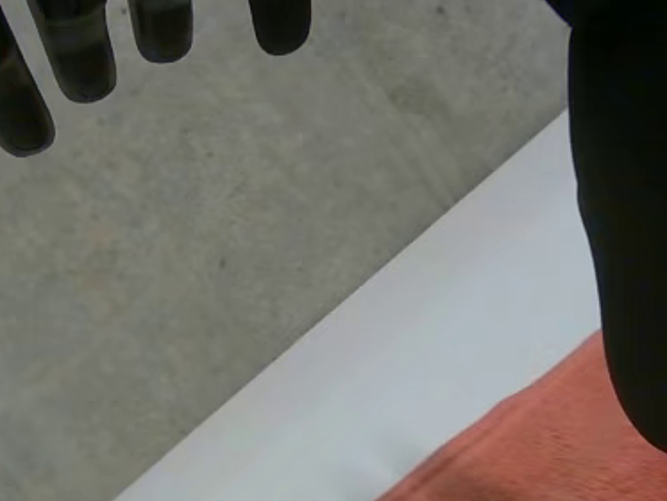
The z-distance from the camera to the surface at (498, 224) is 0.567 metres.
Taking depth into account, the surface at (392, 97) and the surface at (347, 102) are 0.044 metres apart.
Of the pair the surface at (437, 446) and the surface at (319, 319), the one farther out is the surface at (319, 319).
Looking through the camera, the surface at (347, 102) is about 0.664 metres away.
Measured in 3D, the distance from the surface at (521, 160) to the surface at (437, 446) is 0.400 metres.
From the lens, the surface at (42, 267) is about 0.595 metres away.
